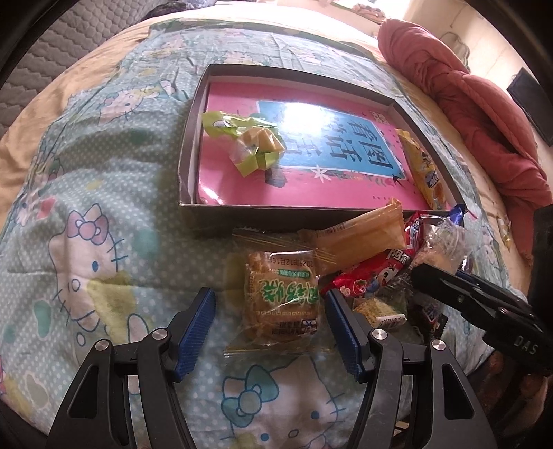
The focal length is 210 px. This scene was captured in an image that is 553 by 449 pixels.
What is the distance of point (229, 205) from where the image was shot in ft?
0.372

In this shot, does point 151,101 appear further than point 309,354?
Yes

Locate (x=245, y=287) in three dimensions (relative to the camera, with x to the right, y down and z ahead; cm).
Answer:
(-1.4, 2.6, 10.8)

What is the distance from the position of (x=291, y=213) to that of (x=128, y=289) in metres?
0.107

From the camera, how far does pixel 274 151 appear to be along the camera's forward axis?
14.3 centimetres

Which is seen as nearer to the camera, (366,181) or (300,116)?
(366,181)

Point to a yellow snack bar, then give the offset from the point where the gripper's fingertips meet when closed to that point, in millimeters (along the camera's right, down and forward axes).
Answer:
(423,169), offset (175, -113, 62)

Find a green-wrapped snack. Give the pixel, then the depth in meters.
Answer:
(248, 143), 0.143 meters

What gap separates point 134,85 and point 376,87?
47.1 centimetres

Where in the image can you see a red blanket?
[467,104]

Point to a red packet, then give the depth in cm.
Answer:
(366, 276), 12.6 cm

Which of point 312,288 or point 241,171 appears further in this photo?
point 241,171

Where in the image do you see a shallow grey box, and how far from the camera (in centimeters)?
(188, 144), 13.9 centimeters

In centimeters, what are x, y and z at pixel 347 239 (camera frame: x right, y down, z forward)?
(4.7, 0.2, 12.8)

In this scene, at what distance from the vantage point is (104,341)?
6.0cm

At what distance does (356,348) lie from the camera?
0.070 m

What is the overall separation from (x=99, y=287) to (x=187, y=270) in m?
0.058

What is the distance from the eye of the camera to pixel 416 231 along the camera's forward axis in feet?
0.457

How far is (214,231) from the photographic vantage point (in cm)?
13.3

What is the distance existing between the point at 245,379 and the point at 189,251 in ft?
0.273

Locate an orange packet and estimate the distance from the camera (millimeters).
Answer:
(359, 235), 126 millimeters

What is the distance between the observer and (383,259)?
130 mm

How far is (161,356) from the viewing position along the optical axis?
61mm
